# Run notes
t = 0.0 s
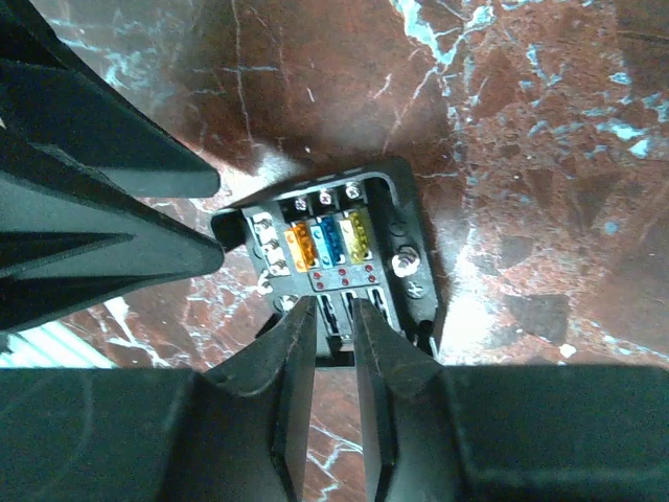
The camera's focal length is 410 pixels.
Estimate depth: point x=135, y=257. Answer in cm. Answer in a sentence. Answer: The camera sees point x=135, y=257 at a depth of 14.2 cm.
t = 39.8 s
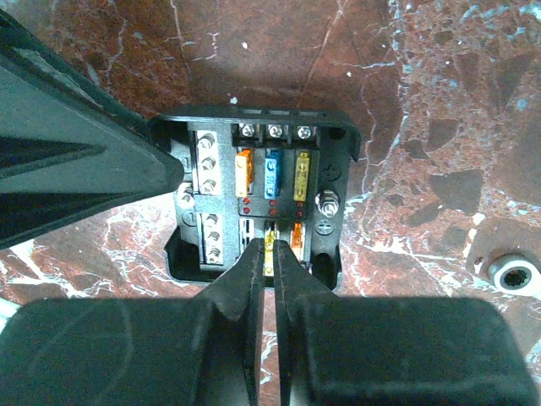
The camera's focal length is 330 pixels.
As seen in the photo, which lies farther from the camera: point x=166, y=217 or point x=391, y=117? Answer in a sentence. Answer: Of point x=166, y=217 and point x=391, y=117, the one sitting further away is point x=166, y=217.
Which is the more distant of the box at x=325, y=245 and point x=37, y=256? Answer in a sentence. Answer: As for the box at x=325, y=245 and point x=37, y=256, the farther away is point x=37, y=256.
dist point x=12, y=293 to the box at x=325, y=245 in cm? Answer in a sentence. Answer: In the real scene, point x=12, y=293 and the box at x=325, y=245 are separated by 22.4 cm, point to point.
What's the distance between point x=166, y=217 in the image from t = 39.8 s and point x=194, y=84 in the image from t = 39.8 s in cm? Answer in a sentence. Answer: Point x=194, y=84 in the image from t = 39.8 s lies at a distance from point x=166, y=217 in the image from t = 39.8 s of about 7.7 cm.
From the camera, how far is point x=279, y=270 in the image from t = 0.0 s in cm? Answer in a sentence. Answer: The camera sees point x=279, y=270 in the image from t = 0.0 s at a depth of 18.4 cm.
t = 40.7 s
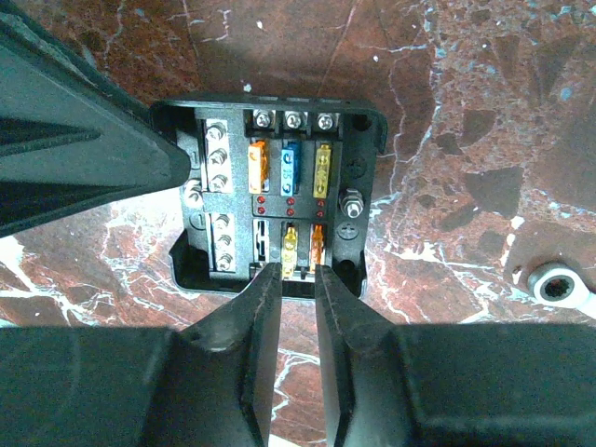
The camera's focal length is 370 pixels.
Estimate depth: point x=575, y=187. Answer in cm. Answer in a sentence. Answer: The z-distance from the camera to point x=575, y=187 is 16.3 cm.
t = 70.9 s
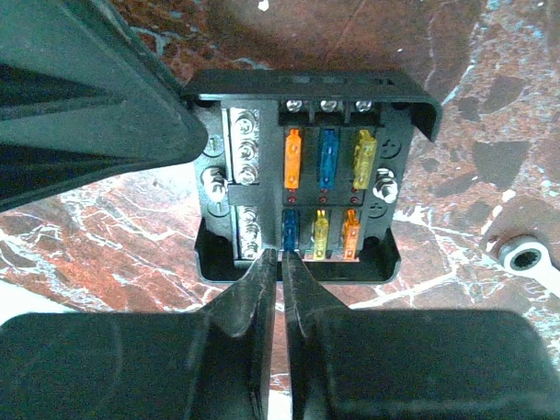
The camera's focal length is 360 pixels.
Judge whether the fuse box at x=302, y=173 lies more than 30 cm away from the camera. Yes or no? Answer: No
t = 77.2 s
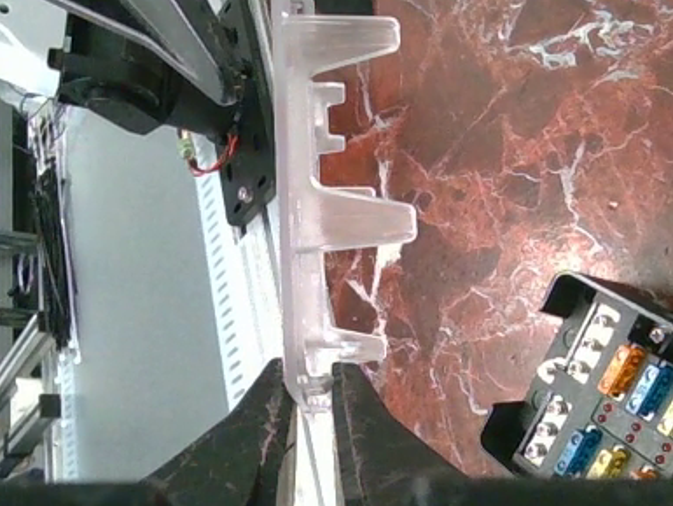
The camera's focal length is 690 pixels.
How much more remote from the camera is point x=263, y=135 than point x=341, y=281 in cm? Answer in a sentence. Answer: Point x=263, y=135 is farther from the camera than point x=341, y=281 by 7.9 cm.
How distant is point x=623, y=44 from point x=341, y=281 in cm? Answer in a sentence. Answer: Point x=341, y=281 and point x=623, y=44 sit about 20.4 cm from each other.
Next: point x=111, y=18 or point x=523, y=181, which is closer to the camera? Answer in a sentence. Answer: From the camera's viewpoint, the closer of point x=111, y=18 and point x=523, y=181 is point x=111, y=18.
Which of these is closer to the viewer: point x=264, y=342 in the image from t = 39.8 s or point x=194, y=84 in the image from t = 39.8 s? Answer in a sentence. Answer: Comparing point x=264, y=342 in the image from t = 39.8 s and point x=194, y=84 in the image from t = 39.8 s, the smaller distance from the camera belongs to point x=194, y=84 in the image from t = 39.8 s.
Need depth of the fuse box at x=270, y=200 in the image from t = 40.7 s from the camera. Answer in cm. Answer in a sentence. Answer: Looking through the camera, the fuse box at x=270, y=200 in the image from t = 40.7 s is about 15.2 cm away.
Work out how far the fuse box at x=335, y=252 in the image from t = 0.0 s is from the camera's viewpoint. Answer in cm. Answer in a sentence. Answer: The picture puts the fuse box at x=335, y=252 in the image from t = 0.0 s at a depth of 17.1 cm.
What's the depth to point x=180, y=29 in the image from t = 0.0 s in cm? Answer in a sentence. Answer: In camera coordinates, point x=180, y=29 in the image from t = 0.0 s has a depth of 18.5 cm.
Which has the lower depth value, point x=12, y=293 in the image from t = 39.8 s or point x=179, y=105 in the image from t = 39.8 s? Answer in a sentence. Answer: In the depth comparison of point x=12, y=293 in the image from t = 39.8 s and point x=179, y=105 in the image from t = 39.8 s, the closer one is point x=179, y=105 in the image from t = 39.8 s.
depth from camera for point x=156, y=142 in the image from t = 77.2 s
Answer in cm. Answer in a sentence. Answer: From the lens, point x=156, y=142 in the image from t = 77.2 s is about 68.1 cm away.
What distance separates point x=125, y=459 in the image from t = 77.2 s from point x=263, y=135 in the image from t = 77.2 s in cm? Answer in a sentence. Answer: From point x=125, y=459 in the image from t = 77.2 s to point x=263, y=135 in the image from t = 77.2 s it is 34.7 cm.
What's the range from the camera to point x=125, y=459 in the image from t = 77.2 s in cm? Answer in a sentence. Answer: Looking through the camera, point x=125, y=459 in the image from t = 77.2 s is about 64.1 cm away.
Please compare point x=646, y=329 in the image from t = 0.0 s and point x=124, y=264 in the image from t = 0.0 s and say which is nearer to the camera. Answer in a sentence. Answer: In the depth comparison of point x=646, y=329 in the image from t = 0.0 s and point x=124, y=264 in the image from t = 0.0 s, the closer one is point x=124, y=264 in the image from t = 0.0 s.
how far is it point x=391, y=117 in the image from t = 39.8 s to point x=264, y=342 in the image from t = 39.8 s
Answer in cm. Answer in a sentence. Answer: The Euclidean distance from point x=391, y=117 in the image from t = 39.8 s to point x=264, y=342 in the image from t = 39.8 s measures 16.6 cm.
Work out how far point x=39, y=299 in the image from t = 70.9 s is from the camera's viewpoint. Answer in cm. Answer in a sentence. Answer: Point x=39, y=299 in the image from t = 70.9 s lies at roughly 21.5 cm from the camera.
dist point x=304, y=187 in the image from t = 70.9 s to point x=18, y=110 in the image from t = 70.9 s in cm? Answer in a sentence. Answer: The real-world distance between point x=304, y=187 in the image from t = 70.9 s and point x=18, y=110 in the image from t = 70.9 s is approximately 9.1 cm.
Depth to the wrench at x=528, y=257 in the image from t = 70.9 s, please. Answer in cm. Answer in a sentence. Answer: Along the camera's viewing axis, the wrench at x=528, y=257 in the image from t = 70.9 s is 18.8 cm out.
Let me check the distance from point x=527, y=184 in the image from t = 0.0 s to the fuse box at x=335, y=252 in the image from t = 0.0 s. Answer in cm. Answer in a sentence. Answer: In the real scene, point x=527, y=184 in the image from t = 0.0 s and the fuse box at x=335, y=252 in the image from t = 0.0 s are separated by 8.0 cm, point to point.
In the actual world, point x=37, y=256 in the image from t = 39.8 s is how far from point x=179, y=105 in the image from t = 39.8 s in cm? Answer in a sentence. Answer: distance from point x=37, y=256 in the image from t = 39.8 s to point x=179, y=105 in the image from t = 39.8 s is roughly 14.6 cm
